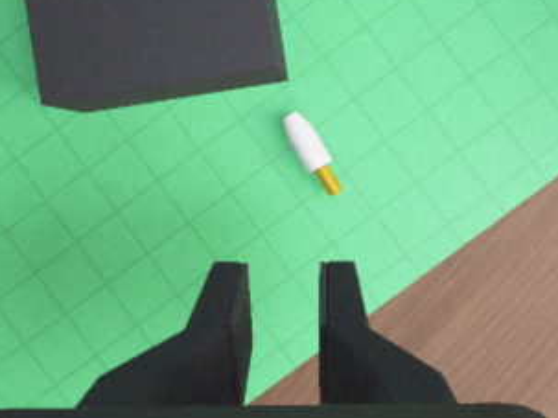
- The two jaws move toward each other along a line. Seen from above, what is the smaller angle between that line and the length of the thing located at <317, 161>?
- about 59°
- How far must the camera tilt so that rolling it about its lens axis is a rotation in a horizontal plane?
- about 8°
